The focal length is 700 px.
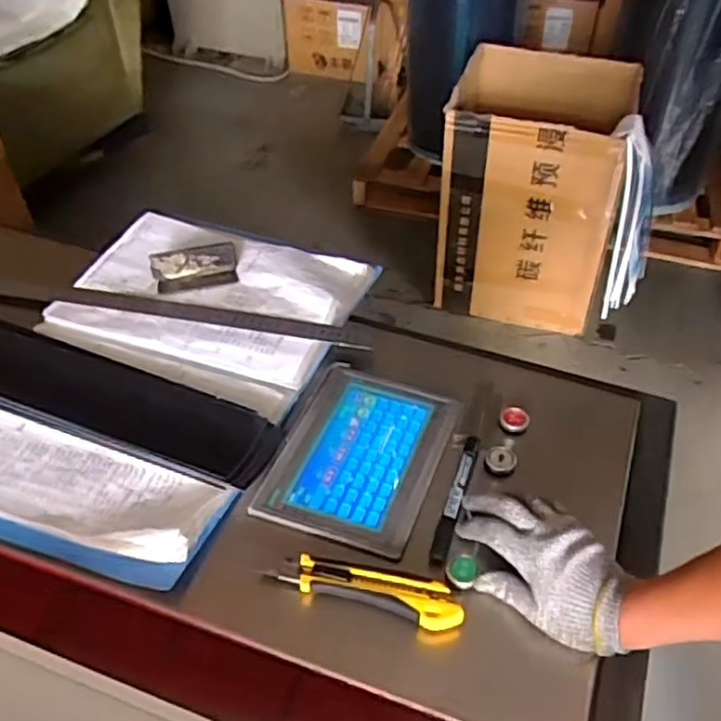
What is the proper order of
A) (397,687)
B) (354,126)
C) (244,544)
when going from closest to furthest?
(397,687)
(244,544)
(354,126)

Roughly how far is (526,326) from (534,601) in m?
1.464

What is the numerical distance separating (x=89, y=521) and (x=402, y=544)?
26.7cm

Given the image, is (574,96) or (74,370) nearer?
(74,370)

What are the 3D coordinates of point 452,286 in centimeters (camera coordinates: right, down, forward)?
(25.9, -20.5, 192.0)

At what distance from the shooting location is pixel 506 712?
0.500 meters

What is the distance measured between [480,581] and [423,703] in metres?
0.103

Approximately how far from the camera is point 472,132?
1.637m

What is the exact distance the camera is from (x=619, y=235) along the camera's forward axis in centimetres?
173.4

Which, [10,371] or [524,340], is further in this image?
[524,340]

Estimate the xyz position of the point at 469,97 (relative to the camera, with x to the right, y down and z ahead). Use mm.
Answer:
(294, -703, 1848)

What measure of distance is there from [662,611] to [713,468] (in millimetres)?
1415

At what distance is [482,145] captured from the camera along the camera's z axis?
5.430 ft

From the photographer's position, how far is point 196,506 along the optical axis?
617 millimetres

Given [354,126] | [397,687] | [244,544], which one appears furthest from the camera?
[354,126]

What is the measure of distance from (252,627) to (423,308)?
147.8 cm

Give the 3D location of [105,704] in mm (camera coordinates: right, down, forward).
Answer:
(-178, 242, 508)

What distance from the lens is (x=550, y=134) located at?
1592 mm

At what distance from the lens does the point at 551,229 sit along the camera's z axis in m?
1.759

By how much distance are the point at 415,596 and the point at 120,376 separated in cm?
38.1

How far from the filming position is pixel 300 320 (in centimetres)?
79.0

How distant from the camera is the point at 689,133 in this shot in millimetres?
2039

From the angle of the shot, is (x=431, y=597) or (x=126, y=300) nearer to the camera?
(x=431, y=597)
